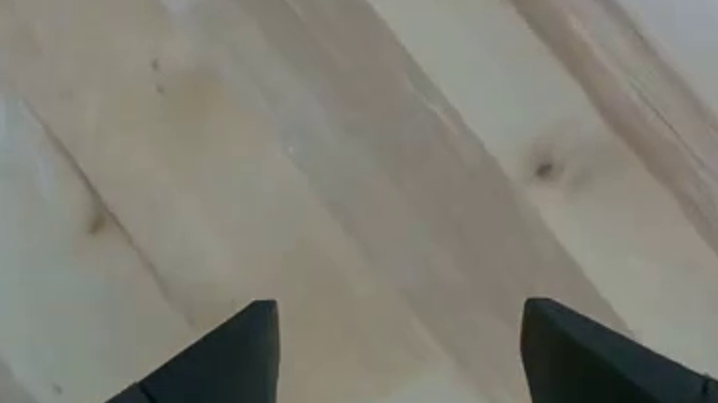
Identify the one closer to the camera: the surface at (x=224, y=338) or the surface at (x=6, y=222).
the surface at (x=224, y=338)

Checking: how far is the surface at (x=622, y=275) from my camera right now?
17.8 centimetres

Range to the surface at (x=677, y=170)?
18.2 centimetres

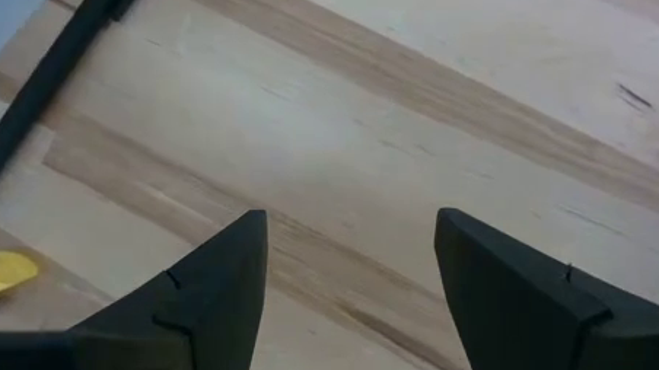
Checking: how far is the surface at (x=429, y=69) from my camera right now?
16.6 centimetres

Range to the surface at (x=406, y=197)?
16.8 centimetres

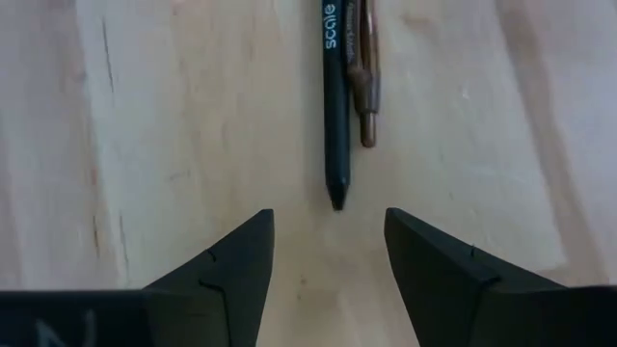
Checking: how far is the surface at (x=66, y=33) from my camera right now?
14.3 centimetres

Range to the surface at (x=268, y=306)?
12.7 centimetres

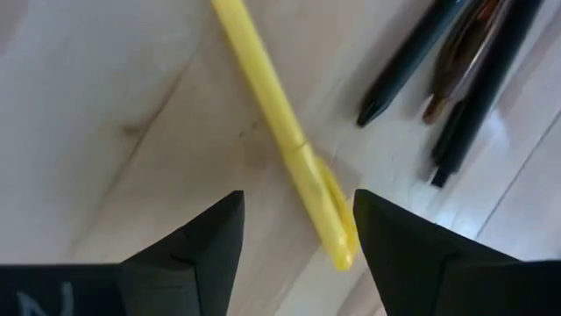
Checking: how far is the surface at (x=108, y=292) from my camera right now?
3.3 centimetres

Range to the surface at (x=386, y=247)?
8.3 centimetres

